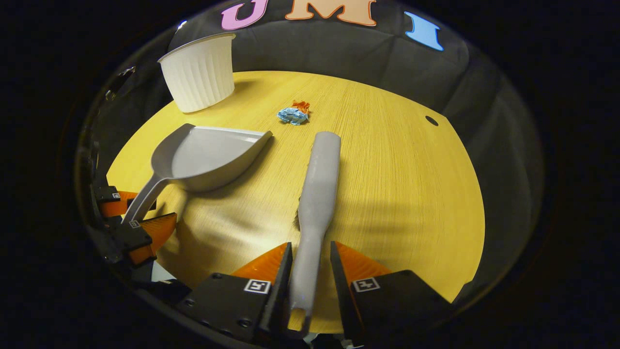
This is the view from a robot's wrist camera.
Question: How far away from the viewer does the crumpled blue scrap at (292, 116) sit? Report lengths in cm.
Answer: 25.3 cm

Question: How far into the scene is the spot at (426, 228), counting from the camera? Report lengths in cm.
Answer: 17.3 cm

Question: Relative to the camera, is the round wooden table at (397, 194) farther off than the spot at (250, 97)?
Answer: No

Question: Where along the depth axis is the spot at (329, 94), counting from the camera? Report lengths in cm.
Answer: 33.6 cm

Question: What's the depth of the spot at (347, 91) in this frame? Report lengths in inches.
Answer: 14.1 in

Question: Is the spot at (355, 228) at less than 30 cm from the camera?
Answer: Yes

